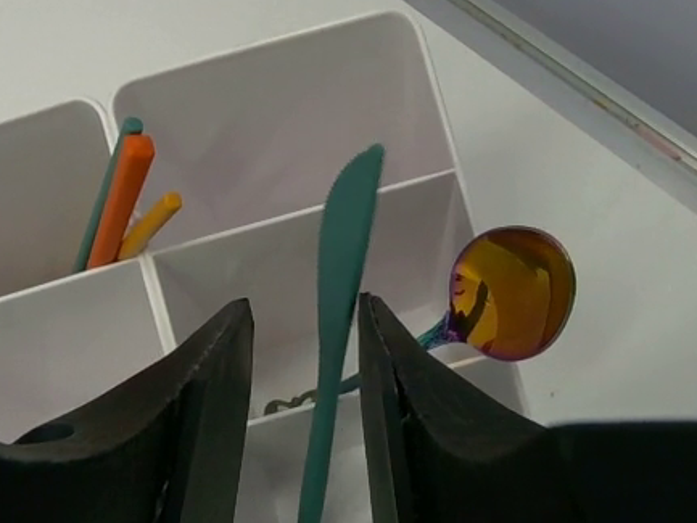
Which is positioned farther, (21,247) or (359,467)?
(359,467)

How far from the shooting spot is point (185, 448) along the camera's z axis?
0.267 ft

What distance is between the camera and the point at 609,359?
0.889 feet

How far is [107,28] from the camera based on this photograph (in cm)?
38.1

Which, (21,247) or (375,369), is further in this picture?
(21,247)

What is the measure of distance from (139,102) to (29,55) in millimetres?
247

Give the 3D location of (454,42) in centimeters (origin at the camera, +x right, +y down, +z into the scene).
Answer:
(5.9, -12.1, 34.8)

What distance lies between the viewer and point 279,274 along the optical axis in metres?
0.207

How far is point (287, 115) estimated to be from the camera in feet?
0.676

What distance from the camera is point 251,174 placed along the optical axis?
0.226 metres

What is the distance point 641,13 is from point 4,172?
30.4 cm

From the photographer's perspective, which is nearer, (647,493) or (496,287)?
(647,493)

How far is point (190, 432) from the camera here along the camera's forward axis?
0.277 ft

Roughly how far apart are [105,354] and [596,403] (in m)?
0.194

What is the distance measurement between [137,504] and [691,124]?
0.360m

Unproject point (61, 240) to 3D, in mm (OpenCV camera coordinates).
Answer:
(-106, -8, 230)

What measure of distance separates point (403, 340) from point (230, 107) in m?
0.113

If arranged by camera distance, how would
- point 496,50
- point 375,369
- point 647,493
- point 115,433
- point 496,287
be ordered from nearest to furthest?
point 647,493 < point 115,433 < point 375,369 < point 496,287 < point 496,50

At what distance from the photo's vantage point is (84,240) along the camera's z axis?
0.191 m

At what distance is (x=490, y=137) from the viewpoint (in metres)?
0.320

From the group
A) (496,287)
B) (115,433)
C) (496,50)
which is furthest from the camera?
(496,50)

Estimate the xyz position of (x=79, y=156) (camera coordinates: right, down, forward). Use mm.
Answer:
(-86, -34, 199)

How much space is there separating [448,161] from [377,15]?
1.89 inches
